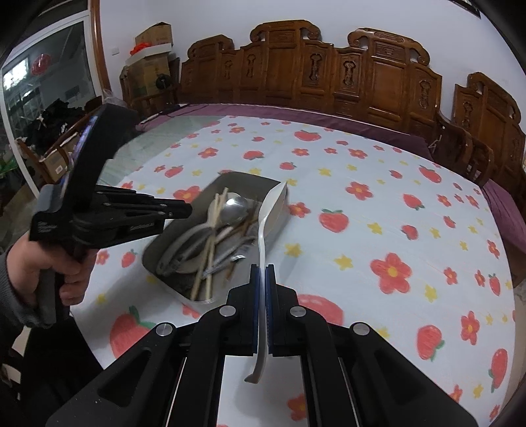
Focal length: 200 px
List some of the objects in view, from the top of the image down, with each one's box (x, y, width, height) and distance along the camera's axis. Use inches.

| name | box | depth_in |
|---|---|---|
| cardboard box | [128, 53, 42, 46] | 48.7 |
| gray rectangular container | [142, 172, 147, 141] | 13.0 |
| wooden chopstick | [200, 188, 28, 112] | 12.6 |
| wooden chopstick | [190, 193, 29, 108] | 9.3 |
| metal spoon | [202, 236, 54, 43] | 10.6 |

